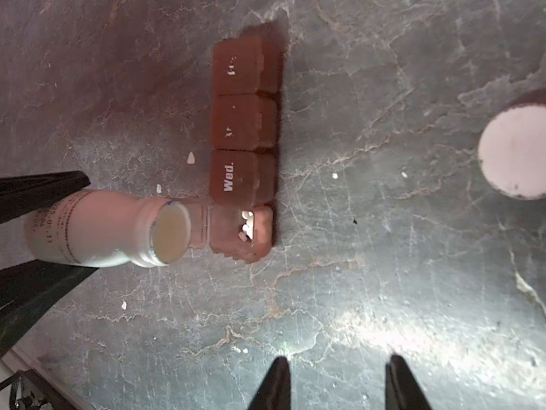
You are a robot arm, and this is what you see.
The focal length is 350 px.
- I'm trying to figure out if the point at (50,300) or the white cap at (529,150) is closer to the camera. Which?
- The white cap at (529,150).
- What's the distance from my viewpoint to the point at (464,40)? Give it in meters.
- About 0.132 m.
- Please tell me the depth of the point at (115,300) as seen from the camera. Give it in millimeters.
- About 367 mm.
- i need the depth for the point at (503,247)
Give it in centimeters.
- About 12.9 cm.
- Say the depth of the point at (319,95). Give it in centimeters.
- About 18.6 cm.
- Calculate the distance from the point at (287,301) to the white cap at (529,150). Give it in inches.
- About 5.8 in.
